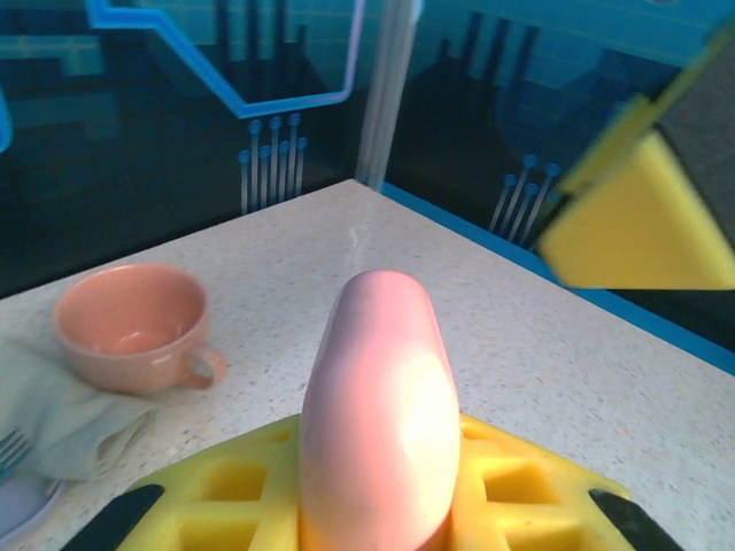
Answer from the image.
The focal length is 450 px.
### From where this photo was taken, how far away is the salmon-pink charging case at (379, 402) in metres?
About 0.054 m.

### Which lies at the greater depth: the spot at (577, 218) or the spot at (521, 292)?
It's the spot at (521, 292).

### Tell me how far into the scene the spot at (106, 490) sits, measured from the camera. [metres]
It's roughly 0.319 m from the lens.

